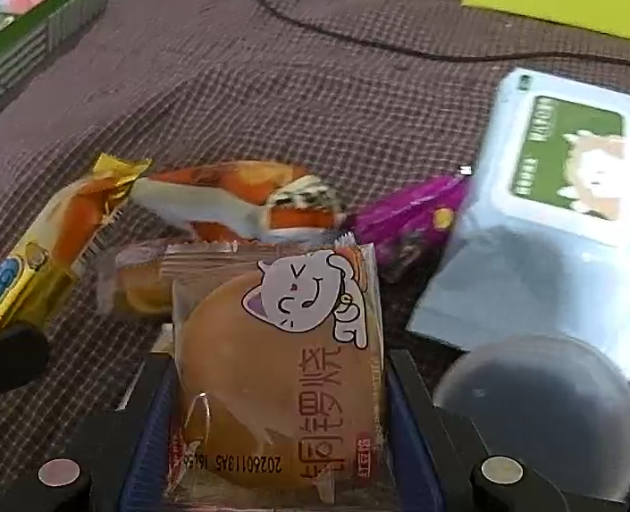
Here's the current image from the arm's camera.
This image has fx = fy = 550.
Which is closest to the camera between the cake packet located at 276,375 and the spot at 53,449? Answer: the cake packet located at 276,375
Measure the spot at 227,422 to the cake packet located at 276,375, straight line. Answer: ~0.014 metres
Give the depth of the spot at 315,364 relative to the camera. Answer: ~0.115 metres
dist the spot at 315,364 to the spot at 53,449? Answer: ~0.175 metres
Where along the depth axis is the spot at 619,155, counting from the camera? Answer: ~0.211 metres
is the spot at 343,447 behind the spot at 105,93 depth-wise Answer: no
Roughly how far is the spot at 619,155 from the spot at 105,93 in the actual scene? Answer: ~0.366 metres
